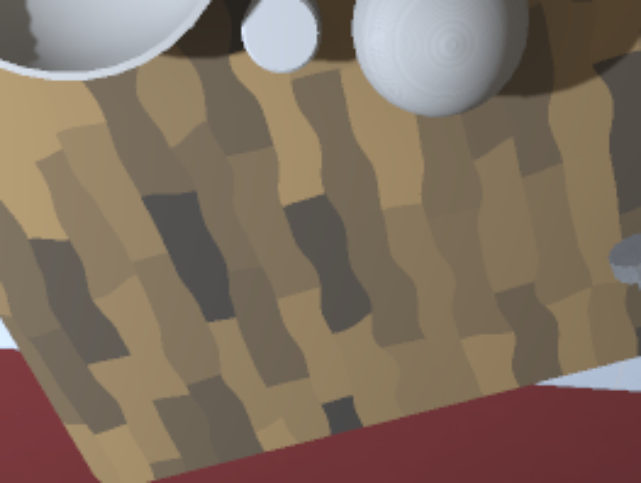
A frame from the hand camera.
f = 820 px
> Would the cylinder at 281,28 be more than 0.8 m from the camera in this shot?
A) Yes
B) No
B
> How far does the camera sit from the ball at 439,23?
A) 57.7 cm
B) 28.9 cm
B
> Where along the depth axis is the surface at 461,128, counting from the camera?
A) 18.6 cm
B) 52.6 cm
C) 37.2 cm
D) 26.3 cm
C
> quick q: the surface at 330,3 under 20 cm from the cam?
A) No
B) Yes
A
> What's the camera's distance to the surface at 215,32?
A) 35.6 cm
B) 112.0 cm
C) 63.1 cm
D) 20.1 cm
A
